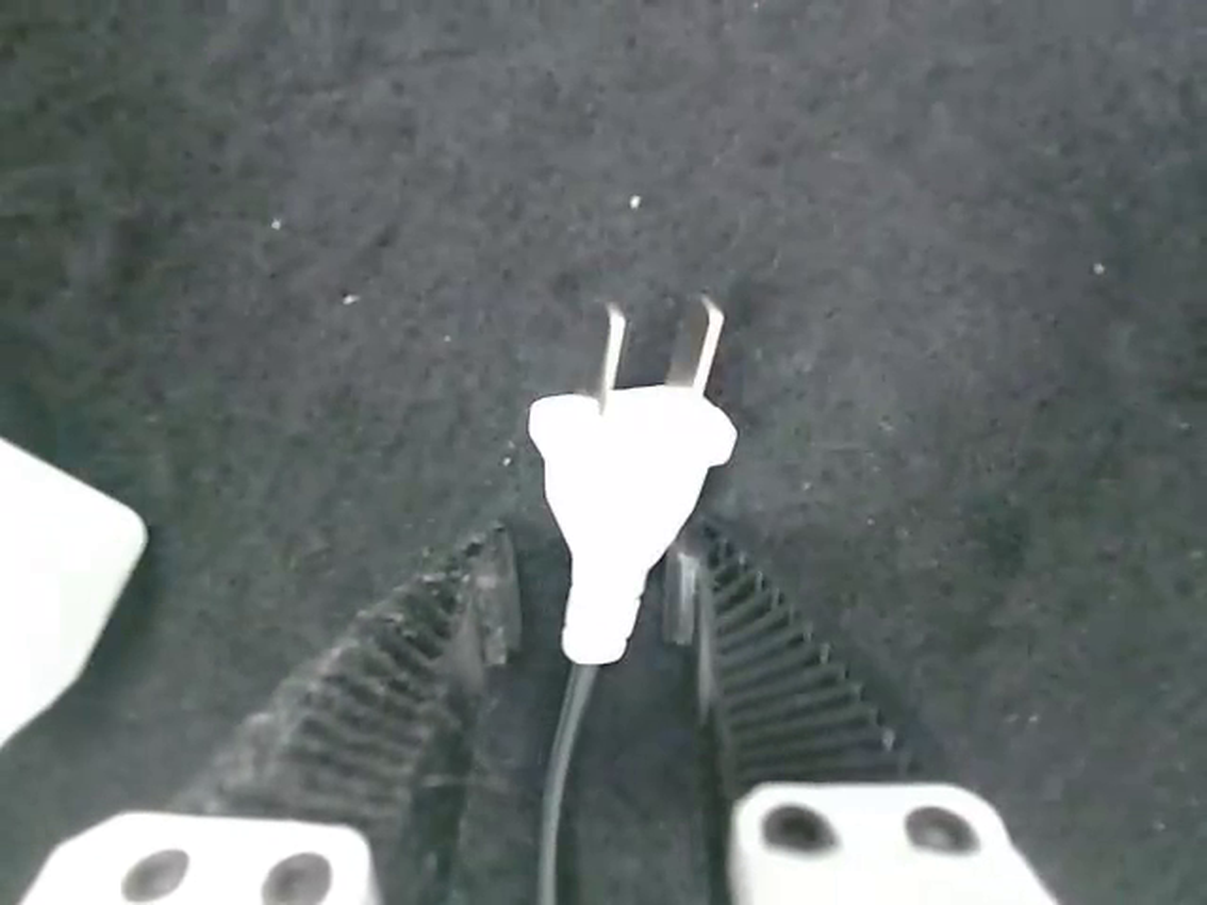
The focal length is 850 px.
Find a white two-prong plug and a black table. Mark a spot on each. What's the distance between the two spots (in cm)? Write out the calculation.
White two-prong plug: at (630, 472), depth ≈ 11.2 cm
Black table: at (943, 227), depth ≈ 11.2 cm
Gap across the image ≈ 5.2 cm
Depth gap = 11.2 - 11.2 = 0.0 cm
Total distance = sqrt(gap across the image^2 + depth gap^2) = sqrt(5.2^2 + 0.0^2) = 5.2 cm
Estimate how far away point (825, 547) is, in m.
0.123
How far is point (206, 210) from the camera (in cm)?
10.7
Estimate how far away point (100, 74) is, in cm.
10.2
